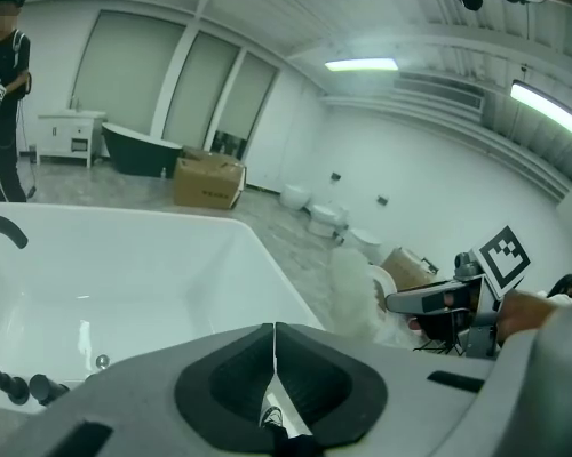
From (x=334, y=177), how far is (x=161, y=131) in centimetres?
344.8

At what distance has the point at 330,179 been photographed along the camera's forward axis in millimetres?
3638

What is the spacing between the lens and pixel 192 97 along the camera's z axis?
8.108 ft

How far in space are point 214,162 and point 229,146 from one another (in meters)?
1.545

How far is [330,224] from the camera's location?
3.056m

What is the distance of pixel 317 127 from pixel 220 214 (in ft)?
10.600

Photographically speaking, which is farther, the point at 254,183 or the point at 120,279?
the point at 254,183

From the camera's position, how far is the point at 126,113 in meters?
1.918

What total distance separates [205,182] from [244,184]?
0.518m

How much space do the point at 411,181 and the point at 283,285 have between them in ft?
9.419

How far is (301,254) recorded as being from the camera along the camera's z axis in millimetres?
2174

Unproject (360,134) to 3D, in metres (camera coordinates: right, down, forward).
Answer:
(1.505, -1.873, 3.135)

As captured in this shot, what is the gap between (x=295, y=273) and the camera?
1.752 metres

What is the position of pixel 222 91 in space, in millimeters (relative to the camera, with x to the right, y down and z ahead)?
(-1111, -2563, 2631)

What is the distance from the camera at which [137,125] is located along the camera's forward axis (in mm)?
2137

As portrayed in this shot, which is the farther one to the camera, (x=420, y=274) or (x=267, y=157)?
(x=267, y=157)

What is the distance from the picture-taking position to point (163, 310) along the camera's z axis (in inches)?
27.85

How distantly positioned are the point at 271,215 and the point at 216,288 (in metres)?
2.116

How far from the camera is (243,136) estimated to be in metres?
3.354

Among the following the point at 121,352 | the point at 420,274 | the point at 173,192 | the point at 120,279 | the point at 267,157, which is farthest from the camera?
the point at 267,157

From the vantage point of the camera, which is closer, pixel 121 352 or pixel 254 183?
pixel 121 352

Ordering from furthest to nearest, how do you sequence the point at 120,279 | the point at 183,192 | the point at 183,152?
the point at 183,152 > the point at 183,192 > the point at 120,279

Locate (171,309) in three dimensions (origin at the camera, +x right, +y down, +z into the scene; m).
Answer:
(-0.597, 0.423, 0.737)
